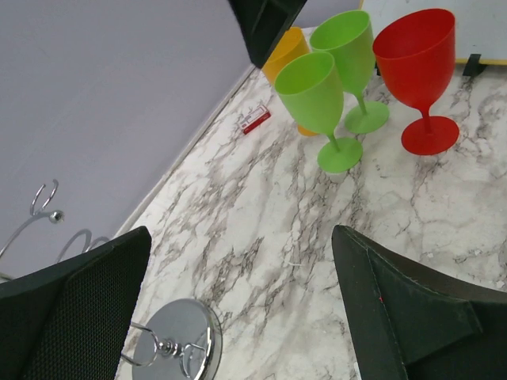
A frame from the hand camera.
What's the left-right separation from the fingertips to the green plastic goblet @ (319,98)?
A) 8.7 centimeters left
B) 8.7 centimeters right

B)

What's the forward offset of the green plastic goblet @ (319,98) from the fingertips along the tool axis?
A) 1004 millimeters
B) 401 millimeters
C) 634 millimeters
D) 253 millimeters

D)

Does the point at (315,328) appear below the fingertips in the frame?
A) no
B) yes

B)

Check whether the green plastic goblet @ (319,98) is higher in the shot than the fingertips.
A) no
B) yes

B)

